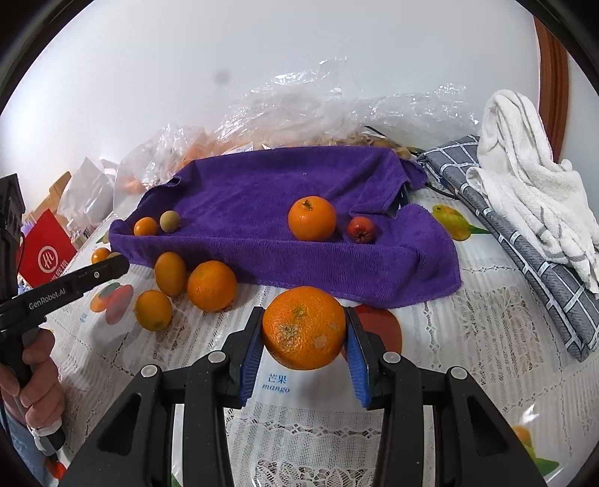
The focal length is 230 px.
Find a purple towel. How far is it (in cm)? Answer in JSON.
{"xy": [234, 202], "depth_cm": 27.8}
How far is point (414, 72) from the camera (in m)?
0.270
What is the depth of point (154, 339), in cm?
15.4
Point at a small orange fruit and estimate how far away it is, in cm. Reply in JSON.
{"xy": [304, 320], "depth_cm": 9.6}
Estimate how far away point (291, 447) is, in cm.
9.4
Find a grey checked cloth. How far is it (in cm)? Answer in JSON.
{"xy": [450, 173], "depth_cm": 22.4}
